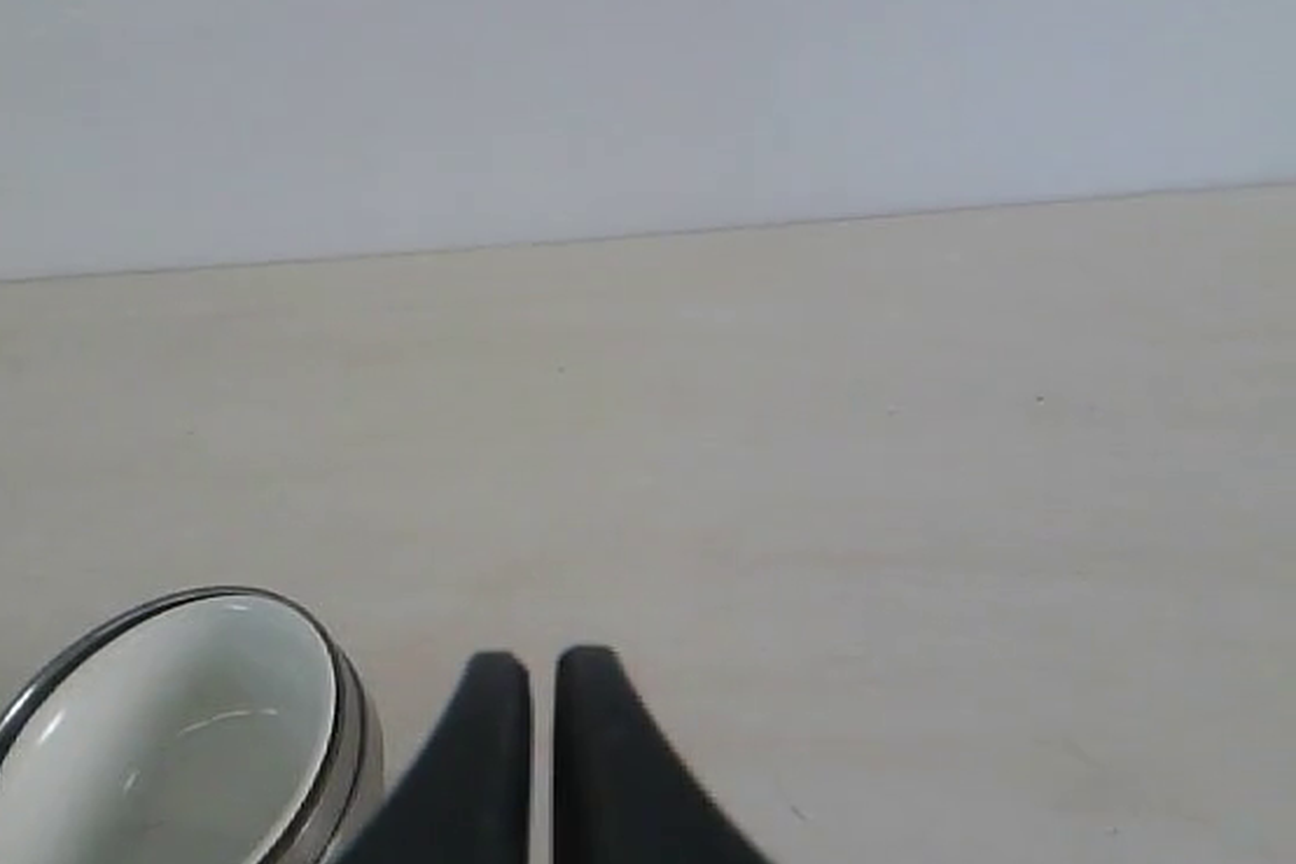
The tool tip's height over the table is 271mm.
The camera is 372mm above the table.
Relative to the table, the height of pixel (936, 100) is 68mm.
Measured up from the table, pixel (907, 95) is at 73mm.
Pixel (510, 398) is 0mm above the table.
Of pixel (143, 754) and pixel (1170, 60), pixel (143, 754) is lower.
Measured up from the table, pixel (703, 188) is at 31mm.
